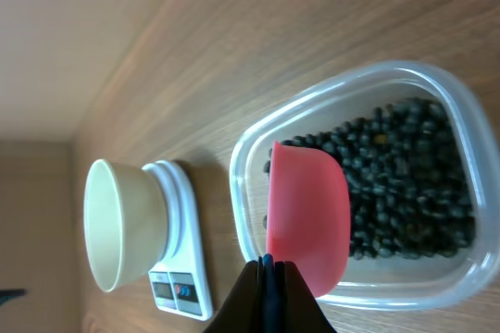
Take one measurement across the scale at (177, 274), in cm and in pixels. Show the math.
Real size ≈ 21.6 cm
Edge pixels: (159, 161), (184, 315)
Size in pixels = √((184 - 159)² + (315 - 161)²) = 156 px
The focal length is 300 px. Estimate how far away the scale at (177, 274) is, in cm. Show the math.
Depth = focal length · real size / size in pixels = 300 · 21.6 / 156 = 41.5 cm
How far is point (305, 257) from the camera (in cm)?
11.7
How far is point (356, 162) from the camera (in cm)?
19.3
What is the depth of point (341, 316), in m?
0.24
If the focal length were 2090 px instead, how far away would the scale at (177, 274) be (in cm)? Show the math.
Depth = focal length · real size / size in pixels = 2090 · 21.6 / 156 = 289.4 cm
